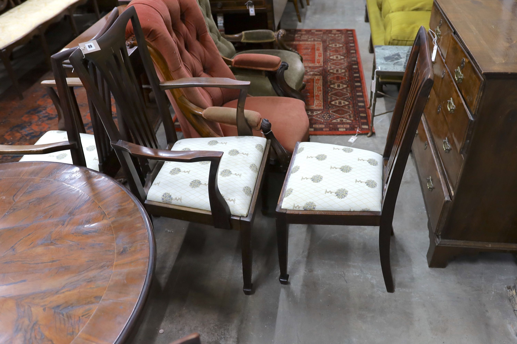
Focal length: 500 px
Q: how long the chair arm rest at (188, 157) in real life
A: About 0.45 meters
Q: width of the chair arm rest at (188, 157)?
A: About 0.04 meters
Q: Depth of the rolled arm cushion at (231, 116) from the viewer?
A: About 1.95 meters
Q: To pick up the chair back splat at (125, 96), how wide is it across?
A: About 0.23 meters
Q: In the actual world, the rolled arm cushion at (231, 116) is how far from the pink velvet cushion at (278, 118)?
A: About 0.31 meters
